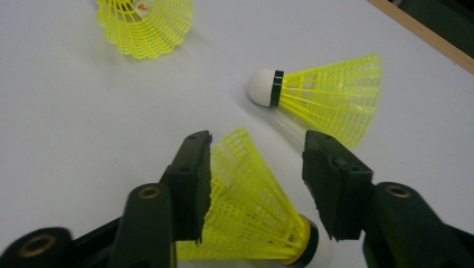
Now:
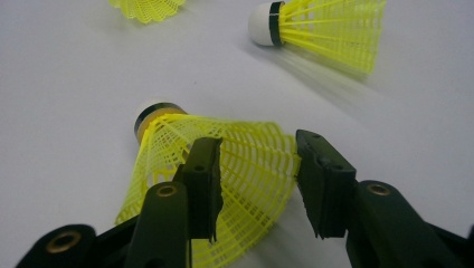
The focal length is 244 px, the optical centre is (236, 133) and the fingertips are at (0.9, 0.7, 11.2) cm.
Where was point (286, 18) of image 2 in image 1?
[287, 85]
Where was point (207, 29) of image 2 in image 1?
[204, 76]
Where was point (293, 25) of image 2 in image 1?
[293, 91]
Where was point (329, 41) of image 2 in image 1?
[324, 111]
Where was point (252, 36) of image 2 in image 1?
[250, 94]
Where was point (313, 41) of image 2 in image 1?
[308, 112]
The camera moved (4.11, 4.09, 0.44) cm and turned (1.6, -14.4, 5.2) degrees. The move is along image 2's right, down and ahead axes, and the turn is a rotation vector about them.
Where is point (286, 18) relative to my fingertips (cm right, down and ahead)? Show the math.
Same point in image 1: (287, 85)
Lens distortion: small
With the camera's turn undone = (287, 85) rotated by (-1.6, 14.4, -5.2) degrees = (351, 80)
Disparity in x = 351 − 286 = 65 px
Pixels from centre = 351 − 236 = 115 px
Depth = (focal length × move right − pixels from centre × move ahead) / disparity = (244 × 4.11 − 115 × 0.44) / 65 = (1002.84 − 50.6) / 65 = 952.24 / 65 = 14.6 cm
Right of the camera = (x − centre x) × depth / focal length = (286 − 236) × 14.6 / 244 = 3.0 cm
Down from the camera = (y − centre y) × depth / focal length = (18 − 133) × 14.6 / 244 = -6.9 cm
Offset = (right, down, depth) − fingertips = (3.0, -6.9, 14.6) − (0.9, 0.7, 11.2) = (2.1, -7.6, 3.4) cm
Would closing now pinch that exact spot? no
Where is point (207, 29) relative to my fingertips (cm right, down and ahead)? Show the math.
Same point in image 1: (204, 76)
Lens distortion: small
With the camera's turn undone = (204, 76) rotated by (-1.6, 14.4, -5.2) degrees = (261, 84)
Disparity in y = 84 − 29 = 55 px
Pixels from centre = 84 − 133 = -49 px
Depth = (focal length × move down − pixels from centre × move ahead) / disparity = (244 × 4.09 − (-49) × 0.44) / 55 = (997.96 − (-21.56)) / 55 = 1019.52 / 55 = 18.5 cm
Right of the camera = (x − centre x) × depth / focal length = (207 − 236) × 18.5 / 244 = -2.2 cm
Down from the camera = (y − centre y) × depth / focal length = (29 − 133) × 18.5 / 244 = -7.9 cm
Offset = (right, down, depth) − fingertips = (-2.2, -7.9, 18.5) − (0.9, 0.7, 11.2) = (-3.1, -8.6, 7.3) cm
Would closing now pinch that exact spot? no
